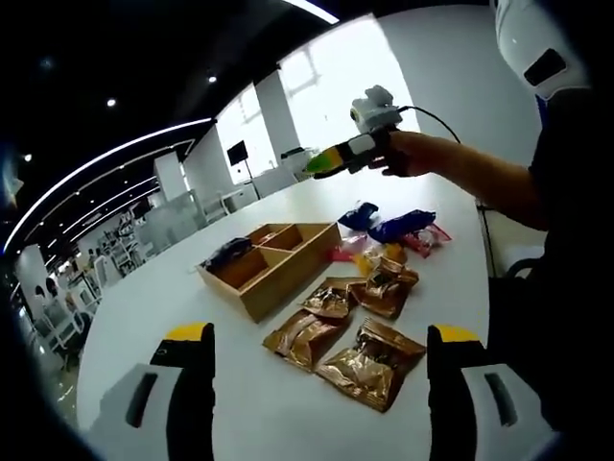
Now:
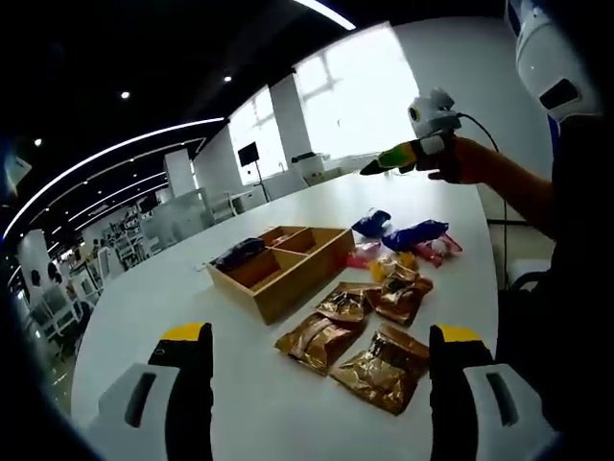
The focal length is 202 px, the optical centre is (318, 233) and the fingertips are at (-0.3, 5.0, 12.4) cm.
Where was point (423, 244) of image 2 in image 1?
[410, 235]
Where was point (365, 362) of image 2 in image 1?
[348, 359]
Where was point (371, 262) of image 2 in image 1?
[357, 256]
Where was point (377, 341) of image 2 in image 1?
[362, 336]
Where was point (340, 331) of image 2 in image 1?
[325, 328]
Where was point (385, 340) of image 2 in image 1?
[370, 335]
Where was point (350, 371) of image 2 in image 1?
[333, 368]
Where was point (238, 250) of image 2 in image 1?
[225, 250]
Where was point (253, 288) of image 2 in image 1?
[240, 288]
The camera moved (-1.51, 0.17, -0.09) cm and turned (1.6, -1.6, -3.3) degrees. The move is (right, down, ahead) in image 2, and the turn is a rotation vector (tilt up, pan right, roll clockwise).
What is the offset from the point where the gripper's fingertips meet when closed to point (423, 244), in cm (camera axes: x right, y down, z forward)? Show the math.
Same point in image 1: (410, 235)
Lens distortion: small
Corrected for the turn = (410, 235) rotated by (-1.6, 1.6, 3.3) degrees = (417, 246)
Parallax in x = 417 - 423 = -6 px, too small to triangulate
Depth ~ 27.6 cm
Right of the camera ~ 16.0 cm
Down from the camera ~ 1.7 cm
Offset = (right, down, depth) - fingertips = (16.0, 1.7, 27.6) - (-0.3, 5.0, 12.4) = (16.3, -3.3, 15.2) cm
Between the fingers? no
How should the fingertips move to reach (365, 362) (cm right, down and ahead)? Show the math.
Same point in image 1: (348, 359)
Lens distortion: too large to triangulate
Depth ~ 13.6 cm
Right of the camera ~ 3.8 cm
Down from the camera ~ 10.5 cm
Offset = (right, down, depth) - fingertips = (3.8, 10.5, 13.6) - (-0.3, 5.0, 12.4) = (4.1, 5.5, 1.2) cm
Between the fingers? no
